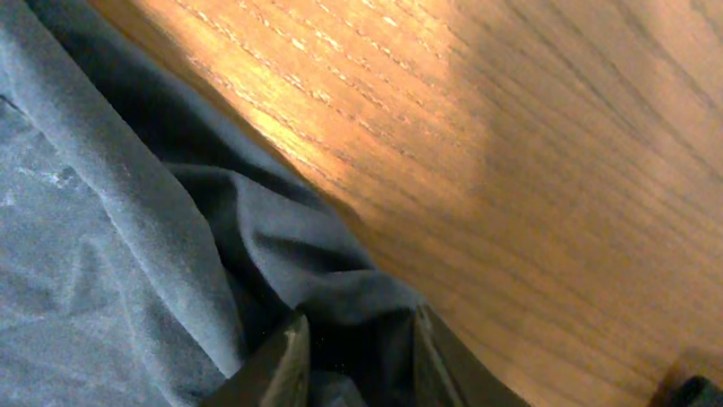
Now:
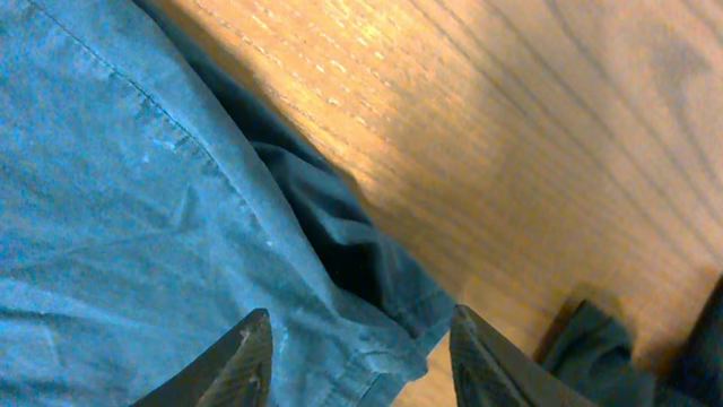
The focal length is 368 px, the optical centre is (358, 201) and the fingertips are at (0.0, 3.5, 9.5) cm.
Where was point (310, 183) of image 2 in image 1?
[276, 227]
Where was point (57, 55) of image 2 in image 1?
out of view
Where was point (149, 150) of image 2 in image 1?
[15, 186]
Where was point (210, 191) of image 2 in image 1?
[119, 247]
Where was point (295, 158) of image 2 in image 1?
[255, 188]
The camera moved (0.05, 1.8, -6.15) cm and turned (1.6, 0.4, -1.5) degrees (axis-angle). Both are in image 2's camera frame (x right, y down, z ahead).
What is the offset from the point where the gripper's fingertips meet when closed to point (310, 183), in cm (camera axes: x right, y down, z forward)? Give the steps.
Same point in image 1: (276, 227)
Lens distortion: small
Without the rotation = (276, 227) rotated by (-1.6, -0.4, 1.5) degrees = (272, 235)
Shift in y = 235 - 183 = 52 px
Pixels from centre = 235 - 201 = 34 px
Depth = (focal length · move down - pixels from centre · move ahead) / shift = (368 · 1.8 - 34 · (-6.15)) / 52 = (662.4 - (-209.1)) / 52 = 871.5 / 52 = 16.8 cm
Right of the camera = (x - centre x) · depth / focal length = (310 - 358) · 16.8 / 368 = -2.2 cm
Down from the camera = (y - centre y) · depth / focal length = (183 - 201) · 16.8 / 368 = -0.8 cm
Offset = (right, down, depth) - fingertips = (-2.2, -0.8, 16.8) - (0.0, 3.5, 9.5) = (-2.2, -4.3, 7.3) cm
Between the fingers? no
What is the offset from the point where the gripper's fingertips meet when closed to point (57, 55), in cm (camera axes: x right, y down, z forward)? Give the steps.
Same point in image 1: out of view, so can't triangulate
Depth by eye ≈ 14.4 cm
Right of the camera = (x - centre x) · depth / focal length = (57 - 358) · 14.4 / 368 = -11.8 cm
Down from the camera = (y - centre y) · depth / focal length = (55 - 201) · 14.4 / 368 = -5.7 cm
Offset = (right, down, depth) - fingertips = (-11.8, -5.7, 14.4) - (0.0, 3.5, 9.5) = (-11.8, -9.2, 4.9) cm
Between the fingers? no
